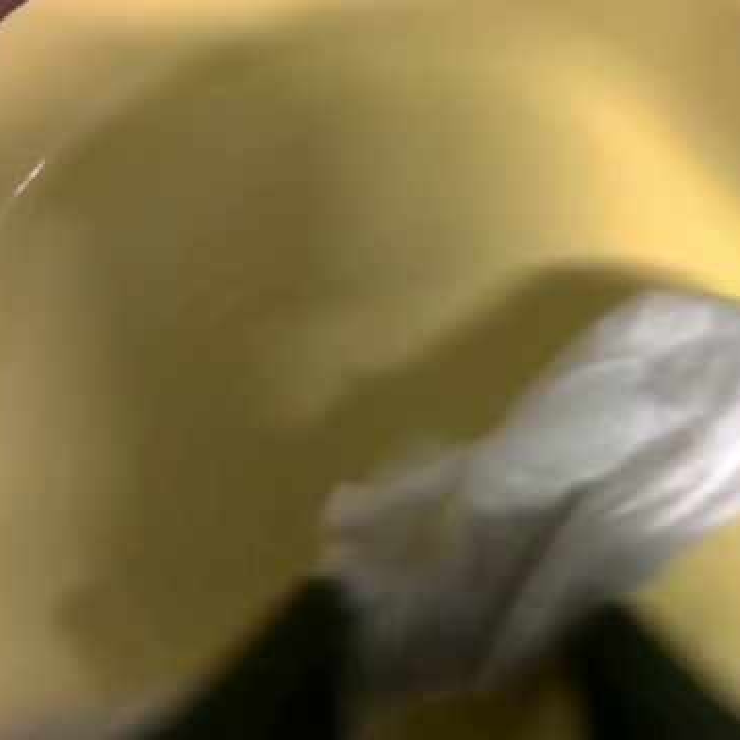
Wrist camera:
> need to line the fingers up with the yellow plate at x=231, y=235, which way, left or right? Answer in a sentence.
Pretty sure it's left.
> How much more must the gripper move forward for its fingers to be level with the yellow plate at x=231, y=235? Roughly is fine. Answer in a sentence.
I'd say 2 inches.
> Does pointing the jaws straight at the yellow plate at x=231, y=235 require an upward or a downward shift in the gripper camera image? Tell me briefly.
Up, in its own frame.
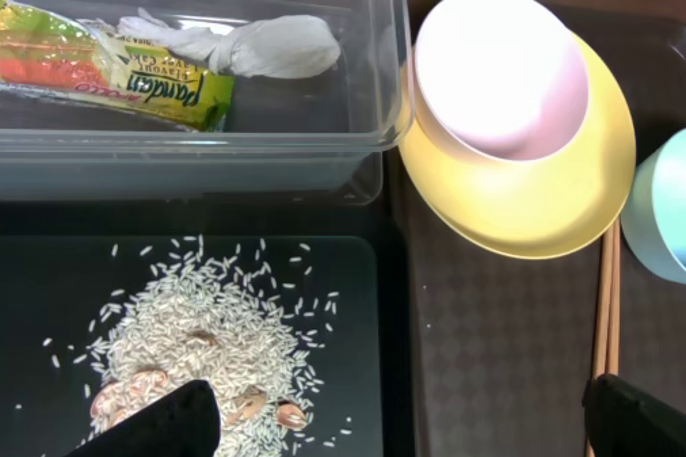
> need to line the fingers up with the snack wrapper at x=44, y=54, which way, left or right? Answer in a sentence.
Pretty sure it's left.
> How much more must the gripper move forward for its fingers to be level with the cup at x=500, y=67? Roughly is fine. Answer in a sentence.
I'd say 11 inches.
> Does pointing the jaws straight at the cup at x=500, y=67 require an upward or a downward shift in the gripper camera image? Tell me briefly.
Up, in its own frame.
